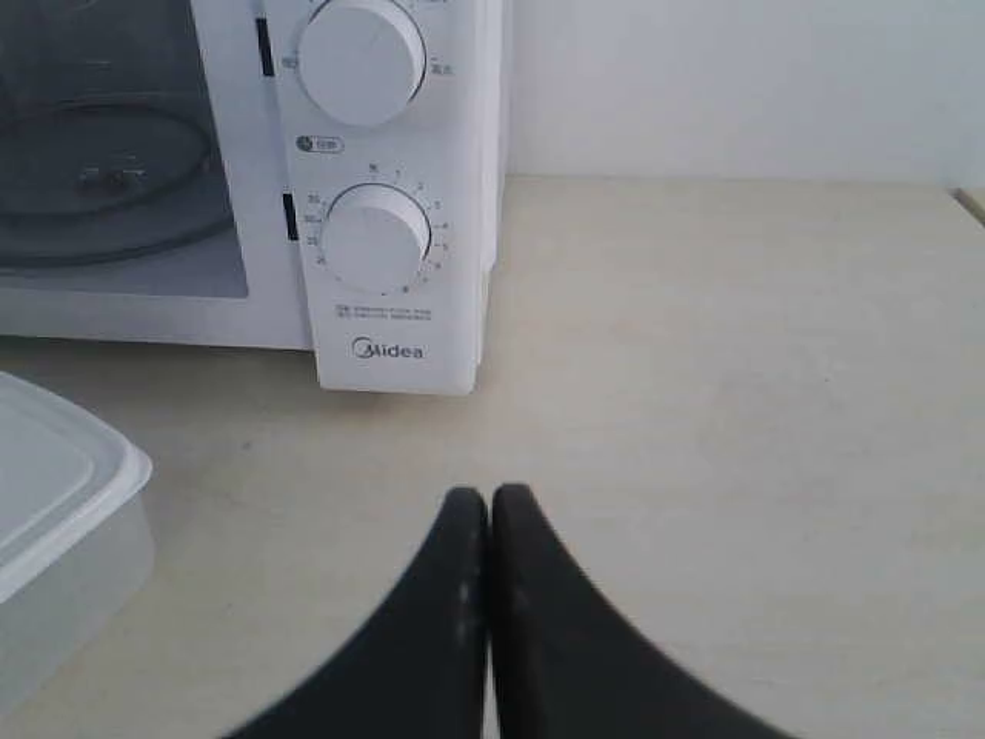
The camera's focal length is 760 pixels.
**Question:** Measured only along the gripper's pointing direction, how far away from the fingertips is the container seen at (54, 516), in cm?
**Answer:** 13.3

**Question:** Lateral offset, tool tip to the container seen at (54, 516), in cm? Use signs: + is right.
**Answer:** -15.3

